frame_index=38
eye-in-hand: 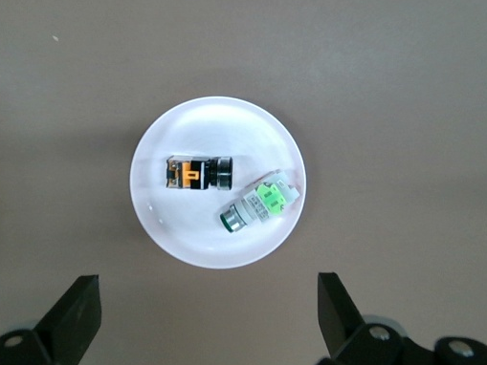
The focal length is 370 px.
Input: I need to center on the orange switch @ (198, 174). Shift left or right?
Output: Left
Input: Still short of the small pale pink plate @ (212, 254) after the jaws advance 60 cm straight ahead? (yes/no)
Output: No
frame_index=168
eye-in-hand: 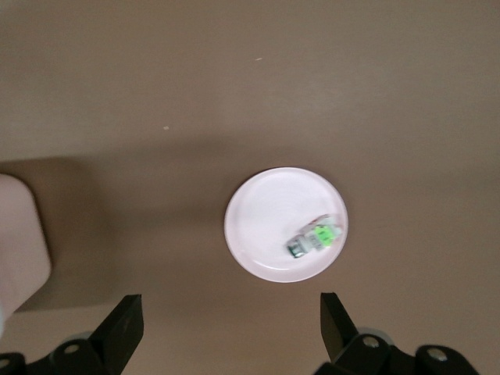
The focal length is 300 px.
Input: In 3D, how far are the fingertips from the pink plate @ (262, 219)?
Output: Around 30.6 cm
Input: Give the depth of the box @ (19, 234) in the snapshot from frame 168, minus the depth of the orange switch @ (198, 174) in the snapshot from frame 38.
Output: 5.7 cm
